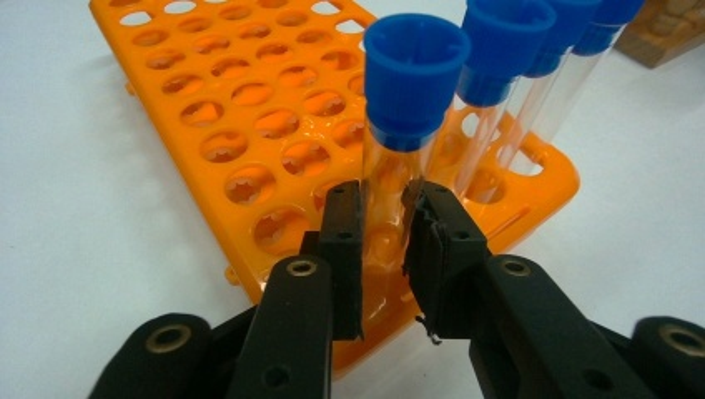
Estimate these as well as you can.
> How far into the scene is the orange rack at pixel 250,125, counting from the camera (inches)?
Estimated at 5.7 inches.
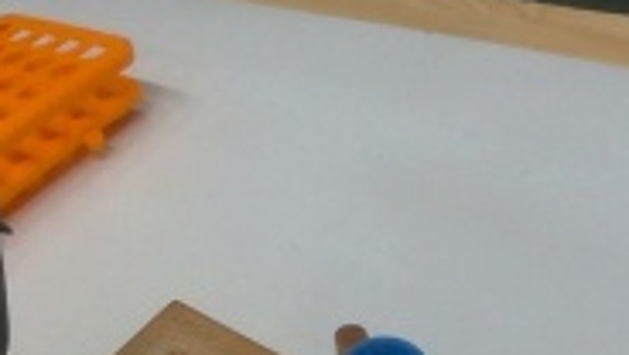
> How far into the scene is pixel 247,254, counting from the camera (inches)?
Estimated at 13.5 inches.
